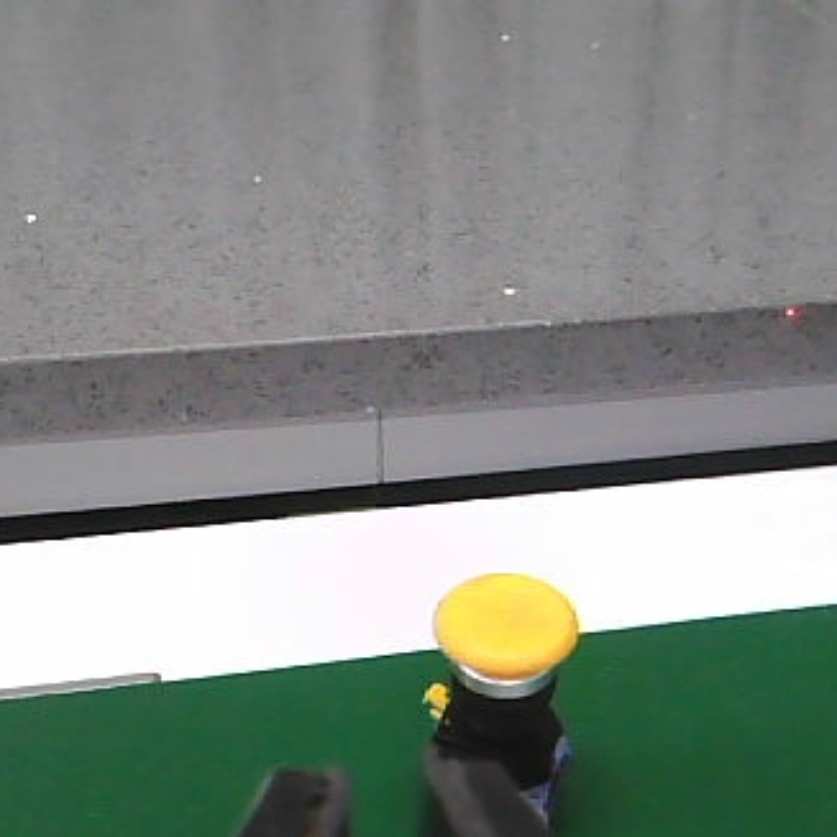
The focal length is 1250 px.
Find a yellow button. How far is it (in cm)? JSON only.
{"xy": [510, 628], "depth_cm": 33.6}
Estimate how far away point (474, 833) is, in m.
0.101
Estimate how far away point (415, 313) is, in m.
0.565
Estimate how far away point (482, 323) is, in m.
0.555
